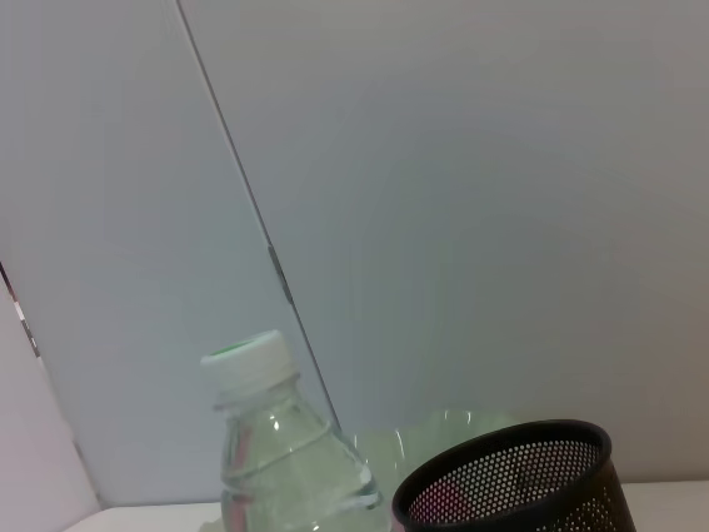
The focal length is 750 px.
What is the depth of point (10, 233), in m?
0.779
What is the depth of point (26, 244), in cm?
76.9
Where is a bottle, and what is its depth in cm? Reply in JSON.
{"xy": [294, 502], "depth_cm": 26.3}
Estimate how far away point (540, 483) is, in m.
0.307
